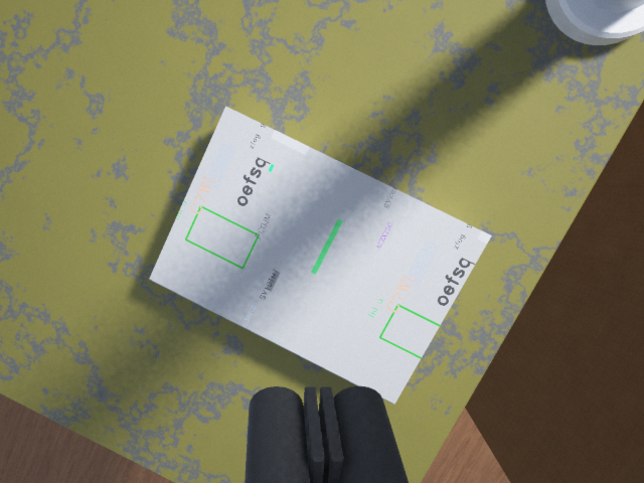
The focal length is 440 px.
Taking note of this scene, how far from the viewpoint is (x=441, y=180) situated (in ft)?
1.269

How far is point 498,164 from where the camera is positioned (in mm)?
385

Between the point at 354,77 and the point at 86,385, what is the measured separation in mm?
385

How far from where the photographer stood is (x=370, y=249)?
363 millimetres

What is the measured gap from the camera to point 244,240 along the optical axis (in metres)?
0.364

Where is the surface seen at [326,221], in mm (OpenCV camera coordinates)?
(3, -16, 361)

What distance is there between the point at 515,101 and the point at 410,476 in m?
0.346

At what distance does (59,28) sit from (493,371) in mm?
1045

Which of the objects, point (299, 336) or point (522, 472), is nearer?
point (299, 336)

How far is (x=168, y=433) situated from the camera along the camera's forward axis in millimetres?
421

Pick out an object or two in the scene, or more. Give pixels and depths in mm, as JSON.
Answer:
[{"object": "book", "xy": [316, 255], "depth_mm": 364}]

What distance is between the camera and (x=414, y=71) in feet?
1.234

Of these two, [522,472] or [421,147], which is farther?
[522,472]

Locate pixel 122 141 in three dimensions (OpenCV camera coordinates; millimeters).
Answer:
(-182, -91, 387)

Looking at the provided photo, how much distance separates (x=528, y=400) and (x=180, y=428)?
720 millimetres

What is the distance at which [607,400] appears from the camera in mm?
716

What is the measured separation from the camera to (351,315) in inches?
14.58

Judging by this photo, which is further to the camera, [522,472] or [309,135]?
[522,472]
